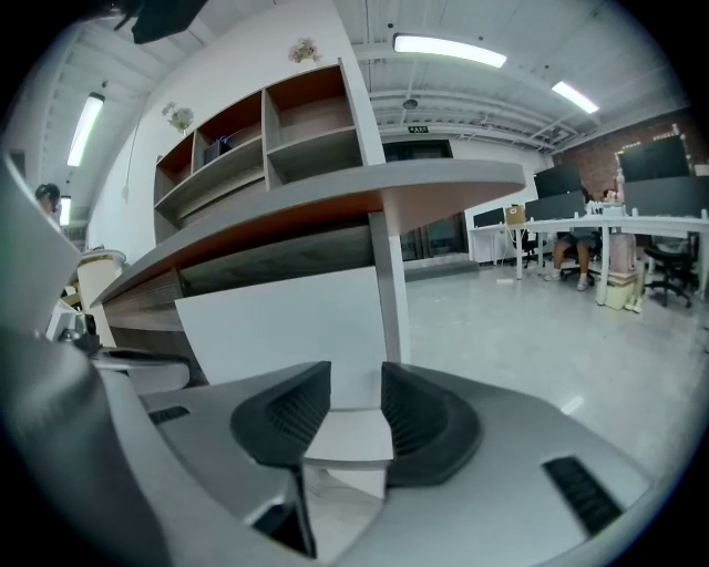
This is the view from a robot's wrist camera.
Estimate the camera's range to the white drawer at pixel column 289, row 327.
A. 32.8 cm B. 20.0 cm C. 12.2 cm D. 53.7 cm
C
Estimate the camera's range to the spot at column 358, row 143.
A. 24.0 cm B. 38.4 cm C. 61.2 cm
B
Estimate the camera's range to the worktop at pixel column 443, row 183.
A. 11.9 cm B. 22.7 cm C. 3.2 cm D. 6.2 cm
D
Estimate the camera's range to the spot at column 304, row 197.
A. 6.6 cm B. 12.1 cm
A
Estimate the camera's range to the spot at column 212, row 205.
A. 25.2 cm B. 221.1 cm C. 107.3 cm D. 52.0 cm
D
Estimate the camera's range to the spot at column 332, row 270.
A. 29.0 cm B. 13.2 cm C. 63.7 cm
B
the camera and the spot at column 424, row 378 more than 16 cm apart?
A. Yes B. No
B
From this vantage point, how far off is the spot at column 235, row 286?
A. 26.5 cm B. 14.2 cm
B
